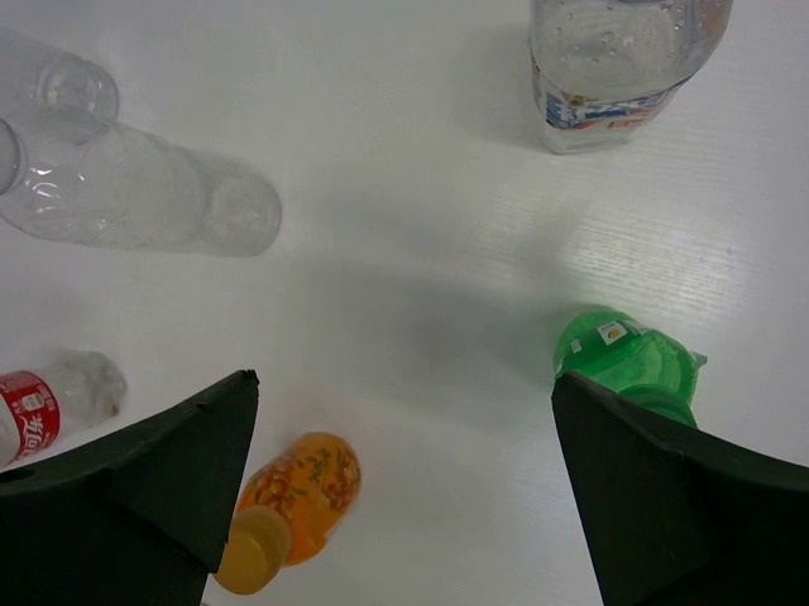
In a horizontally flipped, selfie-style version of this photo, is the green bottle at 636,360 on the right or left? left
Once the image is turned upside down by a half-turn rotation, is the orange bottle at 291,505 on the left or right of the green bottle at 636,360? right
